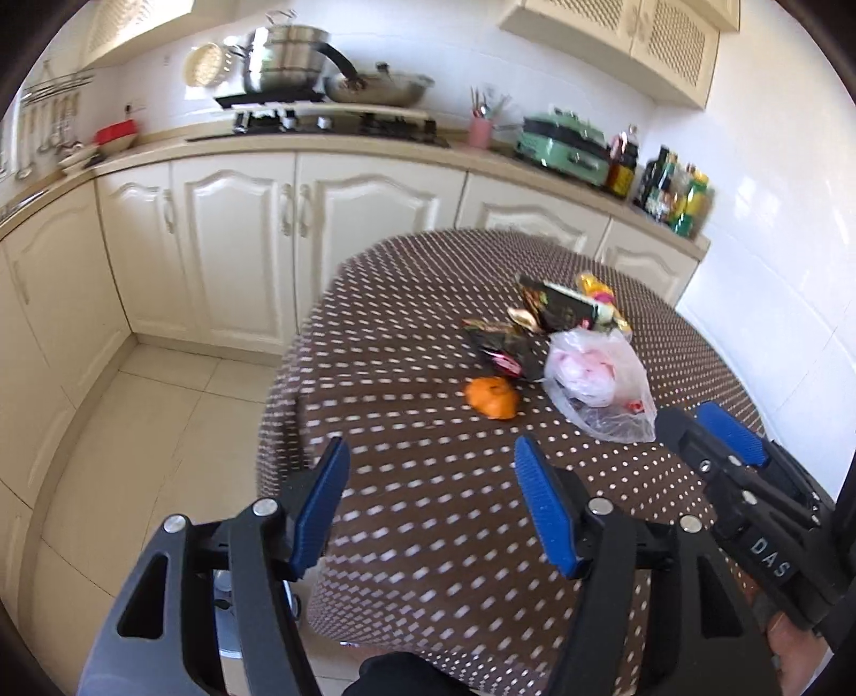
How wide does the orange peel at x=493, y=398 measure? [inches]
Around 1.4 inches, I'd say.
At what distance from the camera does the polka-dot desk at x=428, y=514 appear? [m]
Approximately 0.150 metres.
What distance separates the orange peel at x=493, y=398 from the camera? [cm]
20.6 centimetres or so.
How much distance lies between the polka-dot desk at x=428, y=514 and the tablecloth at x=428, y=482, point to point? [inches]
Looks like 0.7 inches.
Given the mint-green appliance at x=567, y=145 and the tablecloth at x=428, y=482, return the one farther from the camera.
The more distant is the mint-green appliance.
